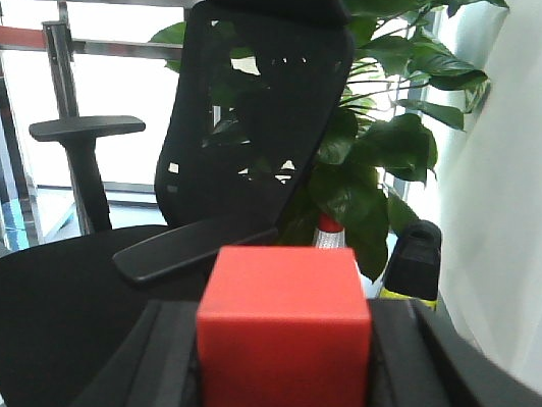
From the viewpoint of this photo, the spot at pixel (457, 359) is 7.9 cm away.
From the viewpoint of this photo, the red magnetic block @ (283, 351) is 8.6 cm away.
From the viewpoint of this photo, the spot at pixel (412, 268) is 96.8 cm away.
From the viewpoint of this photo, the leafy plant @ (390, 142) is 106.3 cm away.
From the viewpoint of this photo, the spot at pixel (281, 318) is 8.5 cm away.
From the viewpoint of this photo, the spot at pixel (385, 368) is 8.1 cm away.
